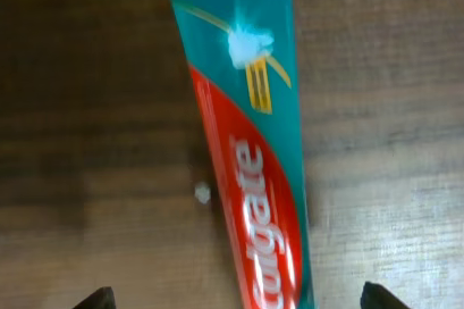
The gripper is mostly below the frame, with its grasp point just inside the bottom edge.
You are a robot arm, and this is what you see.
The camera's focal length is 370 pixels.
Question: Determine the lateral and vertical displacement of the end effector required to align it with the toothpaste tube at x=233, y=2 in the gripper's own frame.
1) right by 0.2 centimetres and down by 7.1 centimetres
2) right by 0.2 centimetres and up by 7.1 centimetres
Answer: 2) right by 0.2 centimetres and up by 7.1 centimetres

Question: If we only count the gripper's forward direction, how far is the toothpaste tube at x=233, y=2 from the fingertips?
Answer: 1.5 centimetres

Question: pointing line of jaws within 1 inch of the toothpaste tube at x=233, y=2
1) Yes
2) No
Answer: 2) No

